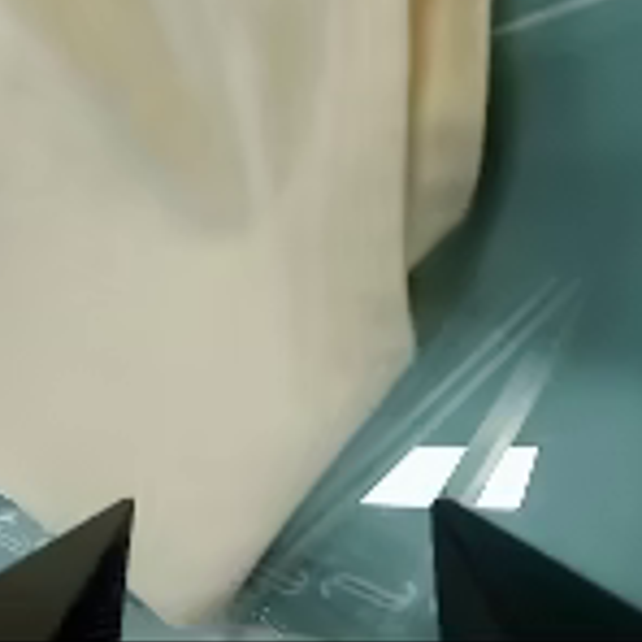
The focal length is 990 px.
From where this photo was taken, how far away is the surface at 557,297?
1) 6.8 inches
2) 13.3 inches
1
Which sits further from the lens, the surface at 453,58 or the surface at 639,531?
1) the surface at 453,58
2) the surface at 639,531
2
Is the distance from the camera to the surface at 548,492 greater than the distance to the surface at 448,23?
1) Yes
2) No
1
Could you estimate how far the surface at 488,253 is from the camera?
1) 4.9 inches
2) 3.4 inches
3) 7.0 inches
3
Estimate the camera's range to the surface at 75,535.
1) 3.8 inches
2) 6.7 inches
2
